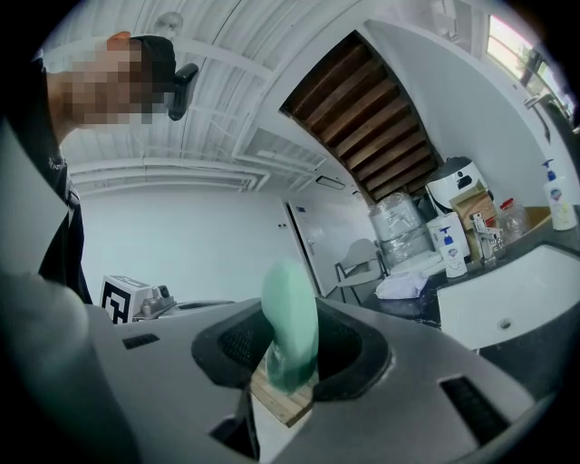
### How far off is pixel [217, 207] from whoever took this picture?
Roughly 1.880 m.

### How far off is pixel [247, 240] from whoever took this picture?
Roughly 1.973 m.

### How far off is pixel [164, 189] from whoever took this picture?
Roughly 1.484 m.

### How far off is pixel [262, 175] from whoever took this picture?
Roughly 2.214 m.

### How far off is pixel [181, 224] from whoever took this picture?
Roughly 1.503 m.

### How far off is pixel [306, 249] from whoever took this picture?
Roughly 2.496 m.

